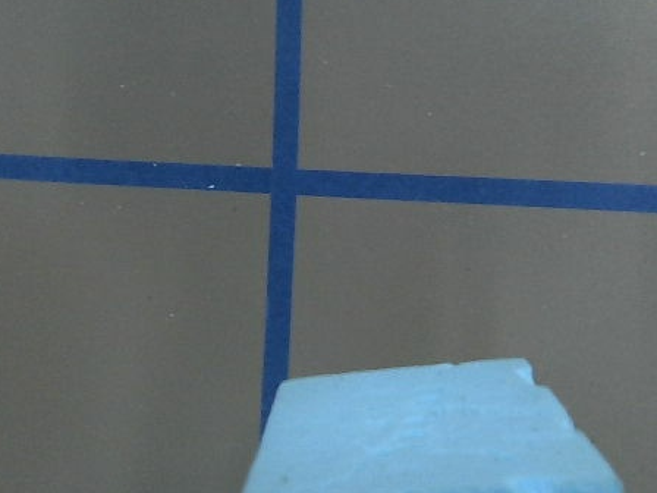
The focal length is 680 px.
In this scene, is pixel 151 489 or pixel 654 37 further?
pixel 151 489

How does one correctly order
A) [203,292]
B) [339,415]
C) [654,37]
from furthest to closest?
[203,292], [654,37], [339,415]

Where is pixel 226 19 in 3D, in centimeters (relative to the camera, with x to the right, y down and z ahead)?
(-4.0, -8.8, 26.1)

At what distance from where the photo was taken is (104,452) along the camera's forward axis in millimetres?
280

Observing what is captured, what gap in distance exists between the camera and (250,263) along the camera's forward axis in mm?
265

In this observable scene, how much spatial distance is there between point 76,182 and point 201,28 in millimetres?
79

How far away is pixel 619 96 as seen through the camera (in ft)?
0.783

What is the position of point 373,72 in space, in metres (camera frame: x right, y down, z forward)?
(0.017, -0.066, 0.253)

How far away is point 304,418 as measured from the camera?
5.66 inches

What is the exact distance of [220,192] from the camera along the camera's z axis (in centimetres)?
26.6

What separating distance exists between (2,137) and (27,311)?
0.071 meters

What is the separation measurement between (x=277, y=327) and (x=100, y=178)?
0.093 metres

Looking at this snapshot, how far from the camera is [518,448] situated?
0.122 meters

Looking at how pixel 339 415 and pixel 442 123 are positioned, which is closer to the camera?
pixel 339 415

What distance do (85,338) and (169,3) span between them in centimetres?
13.7

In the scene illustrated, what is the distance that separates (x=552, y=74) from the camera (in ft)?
0.794

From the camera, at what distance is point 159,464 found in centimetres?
27.6

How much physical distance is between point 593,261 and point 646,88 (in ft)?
0.216

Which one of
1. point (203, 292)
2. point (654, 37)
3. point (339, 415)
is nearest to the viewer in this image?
point (339, 415)

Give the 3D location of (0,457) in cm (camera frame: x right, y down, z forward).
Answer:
(-13.3, 8.5, 28.7)

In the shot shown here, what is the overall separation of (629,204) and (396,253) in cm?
8.7

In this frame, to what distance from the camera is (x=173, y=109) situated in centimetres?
26.7
